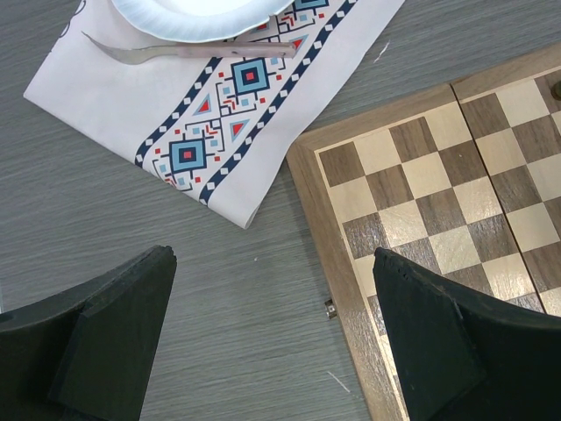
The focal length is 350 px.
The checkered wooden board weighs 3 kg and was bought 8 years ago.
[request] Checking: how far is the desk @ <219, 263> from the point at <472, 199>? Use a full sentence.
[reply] distance from the desk @ <219, 263> to the point at <472, 199> is roughly 21.6 centimeters
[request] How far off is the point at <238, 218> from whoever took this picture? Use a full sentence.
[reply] The depth at the point at <238, 218> is 29.8 centimeters.
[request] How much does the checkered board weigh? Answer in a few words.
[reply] 3 kg
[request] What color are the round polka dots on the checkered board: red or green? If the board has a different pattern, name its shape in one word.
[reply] Squares
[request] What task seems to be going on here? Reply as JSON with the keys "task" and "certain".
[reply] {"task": "unclear, perhaps handling items on a table with a gripper", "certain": false}
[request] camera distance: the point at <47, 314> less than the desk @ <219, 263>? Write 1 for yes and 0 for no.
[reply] 1
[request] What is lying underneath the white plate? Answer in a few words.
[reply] A white patterned cloth
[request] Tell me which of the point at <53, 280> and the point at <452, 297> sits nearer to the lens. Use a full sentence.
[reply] Weighing the point at <53, 280> against the point at <452, 297> for camera distance, the nearer is the point at <452, 297>.
